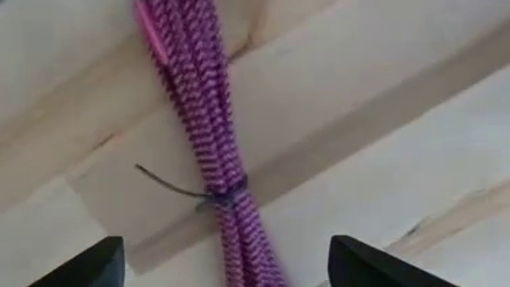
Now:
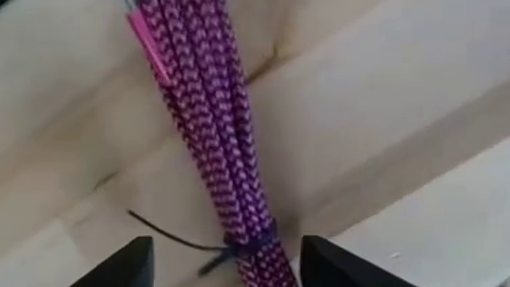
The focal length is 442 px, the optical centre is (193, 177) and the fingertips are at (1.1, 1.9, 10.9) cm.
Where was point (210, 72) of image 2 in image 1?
[201, 55]
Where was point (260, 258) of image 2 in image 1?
[235, 203]
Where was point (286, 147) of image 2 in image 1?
[256, 115]
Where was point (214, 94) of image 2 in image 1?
[203, 73]
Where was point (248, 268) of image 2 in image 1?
[225, 212]
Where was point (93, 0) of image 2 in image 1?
out of view
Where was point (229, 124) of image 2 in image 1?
[214, 97]
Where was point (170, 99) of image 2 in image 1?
[165, 75]
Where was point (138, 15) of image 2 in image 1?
[143, 5]
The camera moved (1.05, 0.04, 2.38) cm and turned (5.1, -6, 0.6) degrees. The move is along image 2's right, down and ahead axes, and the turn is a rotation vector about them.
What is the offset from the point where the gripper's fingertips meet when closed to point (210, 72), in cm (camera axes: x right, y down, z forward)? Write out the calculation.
Match in image 1: (201, 55)
Lens distortion: small
Corrected for the turn = (201, 55) rotated by (-5.1, 6, -0.6) degrees = (246, 95)
Shift in x = 246 - 210 = 36 px
Pixels from centre = 246 - 193 = 53 px
Depth = (focal length * move right - pixels from centre * move ahead) / shift = (442 * 1.05 - 53 * 2.38) / 36 = (464.1 - 126.14) / 36 = 337.96 / 36 = 9.4 cm
Right of the camera = (x - centre x) * depth / focal length = (210 - 193) * 9.4 / 442 = 0.4 cm
Down from the camera = (y - centre y) * depth / focal length = (72 - 177) * 9.4 / 442 = -2.2 cm
From the fingertips = (right, down, depth) - fingertips = (0.4, -2.2, 9.4) - (1.1, 1.9, 10.9) = (-0.7, -4.1, -1.5) cm
If I closed now, would that point be between the fingertips? no
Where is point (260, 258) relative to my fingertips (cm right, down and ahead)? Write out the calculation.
Match in image 1: (235, 203)
Lens distortion: small
Corrected for the turn = (235, 203) rotated by (-5.1, 6, -0.6) degrees = (283, 243)
Shift in x = 283 - 260 = 23 px
Pixels from centre = 283 - 193 = 90 px
Depth = (focal length * move right - pixels from centre * move ahead) / shift = (442 * 1.05 - 90 * 2.38) / 23 = (464.1 - 214.2) / 23 = 249.9 / 23 = 10.9 cm
Right of the camera = (x - centre x) * depth / focal length = (260 - 193) * 10.9 / 442 = 1.7 cm
Down from the camera = (y - centre y) * depth / focal length = (258 - 177) * 10.9 / 442 = 2.0 cm
From the fingertips = (right, down, depth) - fingertips = (1.7, 2.0, 10.9) - (1.1, 1.9, 10.9) = (0.6, 0.1, 0.0) cm
If I closed now, would that point be between the fingertips? yes
